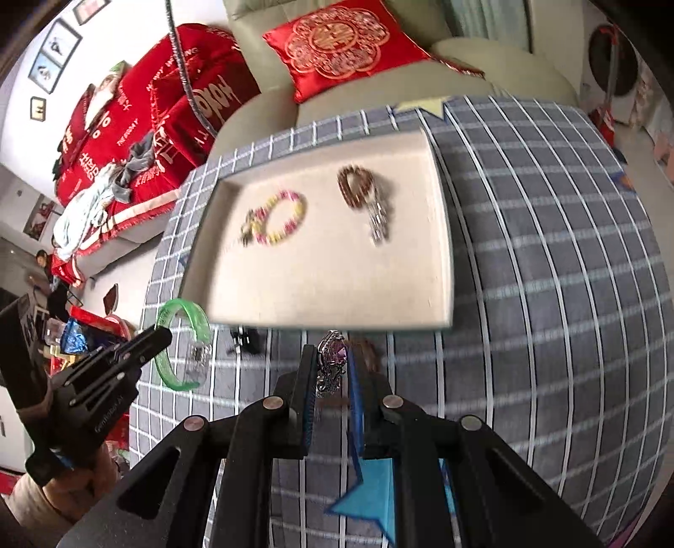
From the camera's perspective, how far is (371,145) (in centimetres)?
26.1

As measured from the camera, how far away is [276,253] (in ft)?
0.910

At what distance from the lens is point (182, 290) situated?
281 mm

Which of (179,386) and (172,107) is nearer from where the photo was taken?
(179,386)

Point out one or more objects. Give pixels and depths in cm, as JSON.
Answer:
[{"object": "purple stone", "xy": [332, 358], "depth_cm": 12.4}]

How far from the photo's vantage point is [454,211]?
221mm

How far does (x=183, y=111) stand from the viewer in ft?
2.045

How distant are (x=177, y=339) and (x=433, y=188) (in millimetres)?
364

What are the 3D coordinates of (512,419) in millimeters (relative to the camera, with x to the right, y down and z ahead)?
(142, 102, 145)

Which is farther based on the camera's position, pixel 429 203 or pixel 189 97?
pixel 189 97

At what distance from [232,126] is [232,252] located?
0.509 meters

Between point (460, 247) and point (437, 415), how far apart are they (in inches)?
5.66

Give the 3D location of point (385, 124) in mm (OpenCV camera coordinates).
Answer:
(75, -222, 297)

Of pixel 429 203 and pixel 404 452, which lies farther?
pixel 429 203

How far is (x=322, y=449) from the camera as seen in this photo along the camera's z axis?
0.194 metres

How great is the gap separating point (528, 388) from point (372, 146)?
28.7 centimetres

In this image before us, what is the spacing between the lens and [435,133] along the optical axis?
0.261m

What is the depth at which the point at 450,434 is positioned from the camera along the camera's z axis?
0.061m
